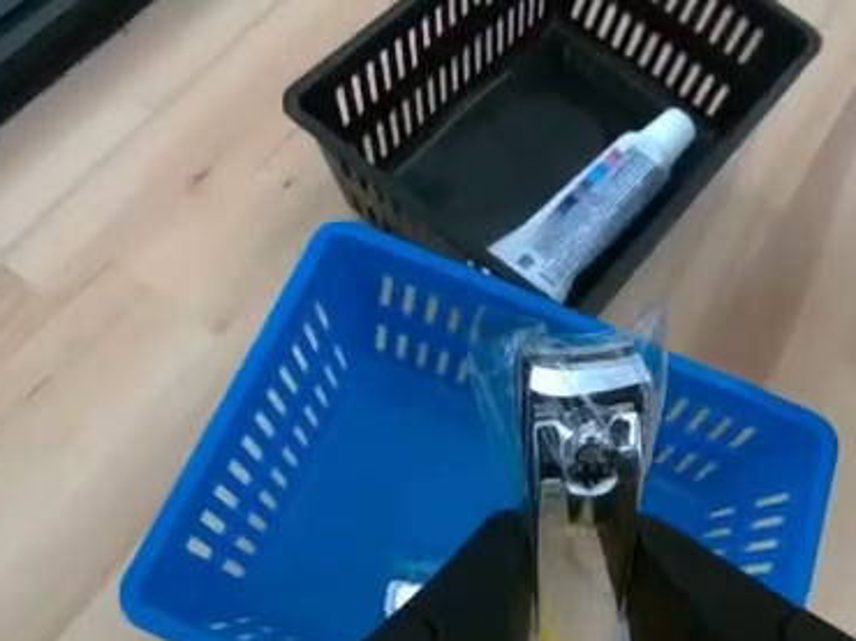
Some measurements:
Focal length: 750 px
For the black basket at <551, 105> to get to the blue basket at <343, 500>, it must be dragged across the image to the left.
Sliding the black basket at <551, 105> over to the blue basket at <343, 500> would move it in the image in this vertical direction: down.
